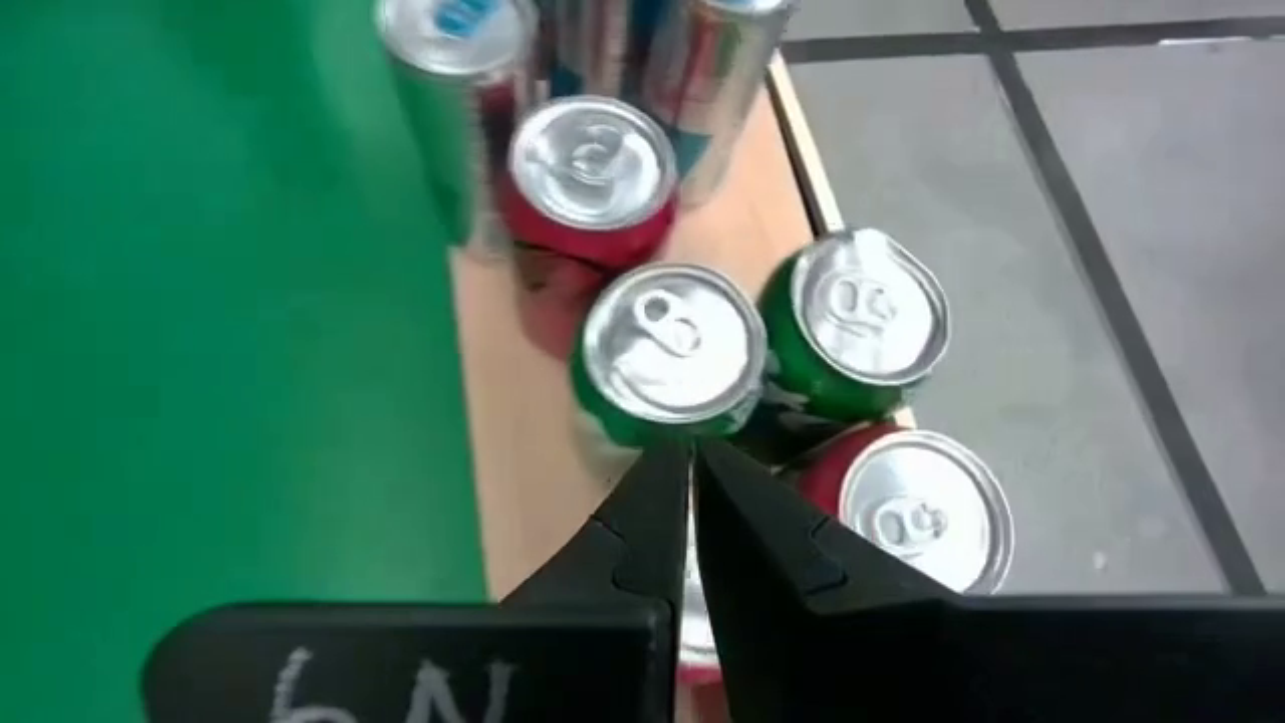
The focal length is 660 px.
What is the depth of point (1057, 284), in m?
1.389
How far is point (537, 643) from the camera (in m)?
0.034
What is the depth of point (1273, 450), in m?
1.313
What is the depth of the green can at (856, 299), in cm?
22.5
